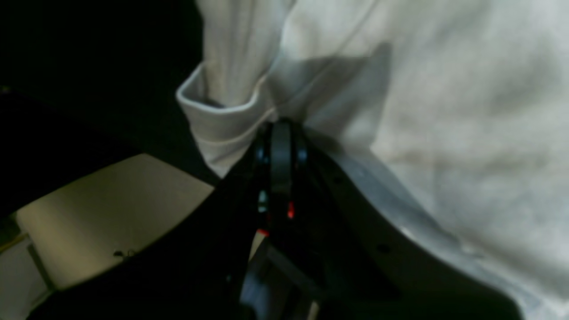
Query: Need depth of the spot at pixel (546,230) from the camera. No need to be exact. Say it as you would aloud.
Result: one hundred four millimetres
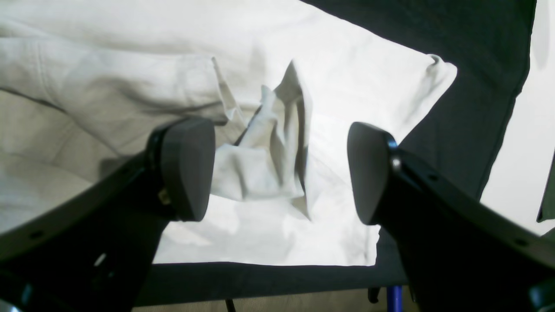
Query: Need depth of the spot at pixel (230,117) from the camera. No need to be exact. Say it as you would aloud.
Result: one hundred thirty-six millimetres
